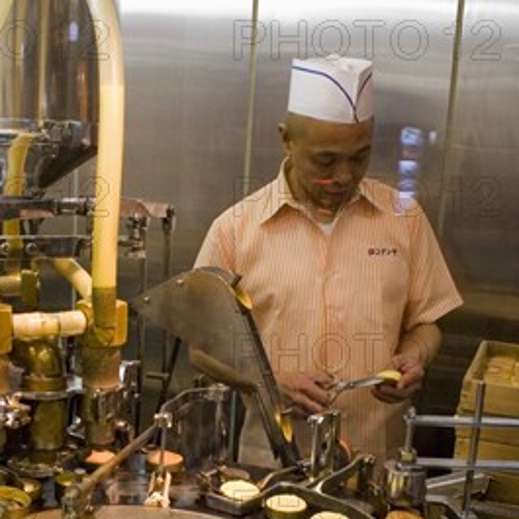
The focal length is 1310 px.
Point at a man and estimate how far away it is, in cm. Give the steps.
Location: (333, 269)
Edges: (314, 61), (357, 449)
Size in the image = sqrt((357 - 314)^2 + (449 - 61)^2) = 390 px
True size: about 105.3 cm
Depth = focal length * true size / size in the image = 1310 * 105.3 / 390 = 353.7 cm
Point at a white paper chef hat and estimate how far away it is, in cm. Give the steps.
Location: (331, 89)
Edges: (290, 85), (371, 93)
Size in the image = sqrt((371 - 290)^2 + (93 - 85)^2) = 81 px
True size: about 20.4 cm
Depth = focal length * true size / size in the image = 1310 * 20.4 / 81 = 329.9 cm
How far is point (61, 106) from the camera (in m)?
2.657
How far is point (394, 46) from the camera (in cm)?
404.5
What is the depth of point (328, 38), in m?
4.181
